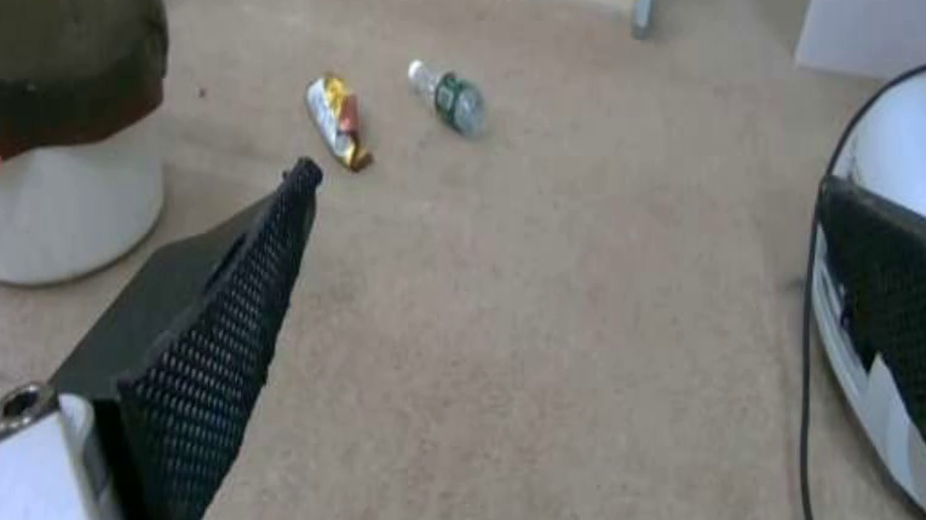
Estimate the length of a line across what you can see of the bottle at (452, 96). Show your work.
Physical size ≈ 16.8 cm
Edges: (415, 59), (482, 126)
Size in the image = √((482 - 415)² + (126 - 59)²) = 95 px
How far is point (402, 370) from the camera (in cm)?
62.6
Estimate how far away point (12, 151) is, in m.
0.549
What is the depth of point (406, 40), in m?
1.205
